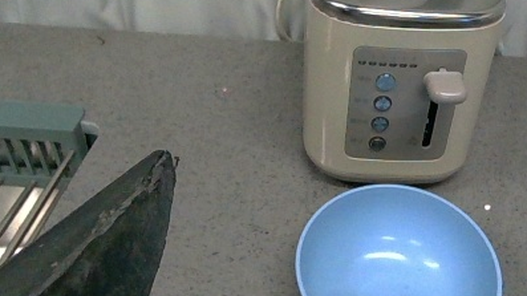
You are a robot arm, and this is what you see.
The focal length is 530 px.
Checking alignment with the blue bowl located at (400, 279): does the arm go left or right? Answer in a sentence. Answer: Measured against the claw, the blue bowl located at (400, 279) lies right.
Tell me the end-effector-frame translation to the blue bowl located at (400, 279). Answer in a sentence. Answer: You'd move 3.8 cm to the right, 26.8 cm down and 18.9 cm forward.
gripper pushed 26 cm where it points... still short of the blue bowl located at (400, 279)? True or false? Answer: false
